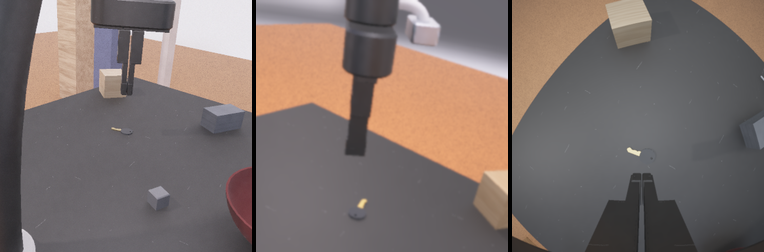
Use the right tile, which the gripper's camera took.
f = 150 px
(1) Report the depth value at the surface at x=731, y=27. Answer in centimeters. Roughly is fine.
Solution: I'd estimate 101 centimeters.
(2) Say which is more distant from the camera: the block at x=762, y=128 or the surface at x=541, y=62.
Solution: the surface at x=541, y=62
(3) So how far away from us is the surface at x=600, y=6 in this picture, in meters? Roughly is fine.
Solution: Maybe 1.06 meters.
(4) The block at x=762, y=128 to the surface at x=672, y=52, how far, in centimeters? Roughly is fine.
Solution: Somewhere around 21 centimeters.
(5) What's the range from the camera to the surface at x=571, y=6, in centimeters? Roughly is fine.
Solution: Estimated at 107 centimeters.
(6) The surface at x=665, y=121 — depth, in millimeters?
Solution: It's 253 millimeters away.
